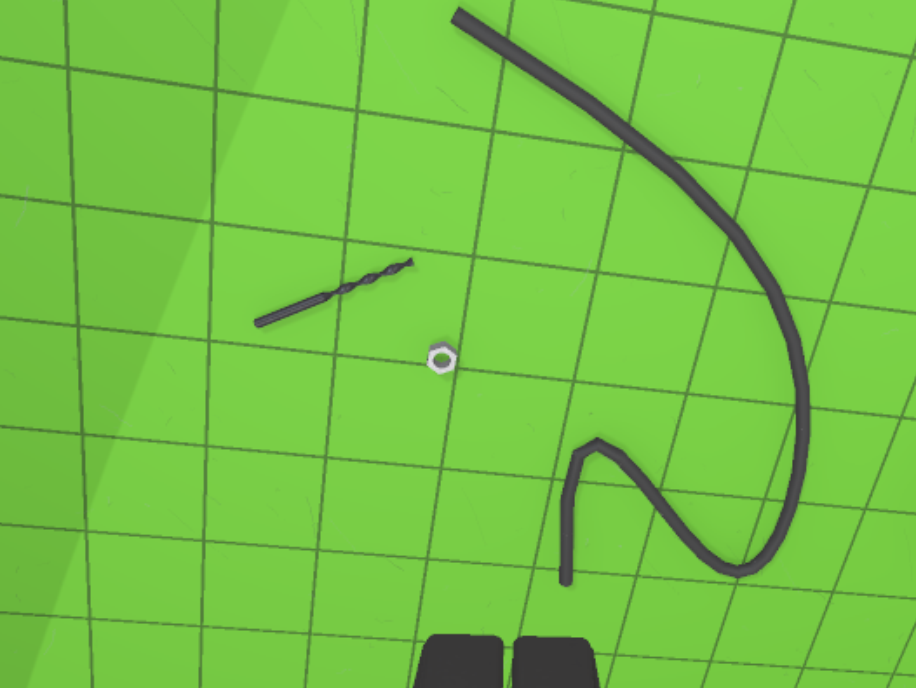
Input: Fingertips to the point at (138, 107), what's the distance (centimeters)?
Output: 26 cm
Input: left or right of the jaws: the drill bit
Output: Left
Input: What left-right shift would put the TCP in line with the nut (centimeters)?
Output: Left: 3 cm
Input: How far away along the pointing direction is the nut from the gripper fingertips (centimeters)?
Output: 24 cm
